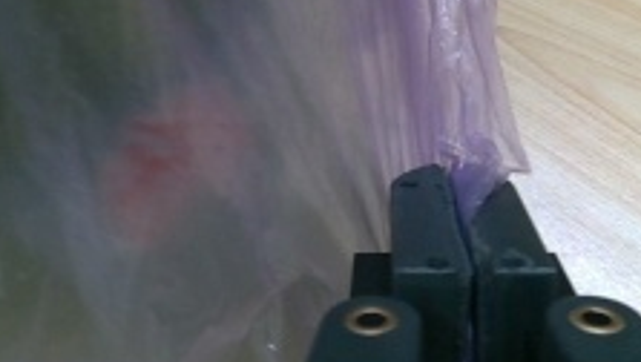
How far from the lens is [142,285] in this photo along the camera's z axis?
0.207m

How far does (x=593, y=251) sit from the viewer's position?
0.173 meters

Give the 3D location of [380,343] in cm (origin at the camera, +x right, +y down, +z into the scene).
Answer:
(0.7, 1.7, 6.6)

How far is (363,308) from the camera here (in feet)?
0.238

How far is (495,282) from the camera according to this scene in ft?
0.247

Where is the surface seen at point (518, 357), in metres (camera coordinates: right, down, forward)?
(0.025, 0.022, 0.076)

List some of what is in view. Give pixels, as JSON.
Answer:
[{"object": "bin wall", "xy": [1, 84]}]

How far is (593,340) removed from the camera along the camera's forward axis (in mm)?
64

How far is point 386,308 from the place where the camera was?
0.072 m

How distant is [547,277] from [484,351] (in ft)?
0.041

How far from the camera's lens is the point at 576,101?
20.6cm

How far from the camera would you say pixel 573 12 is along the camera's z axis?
0.756ft
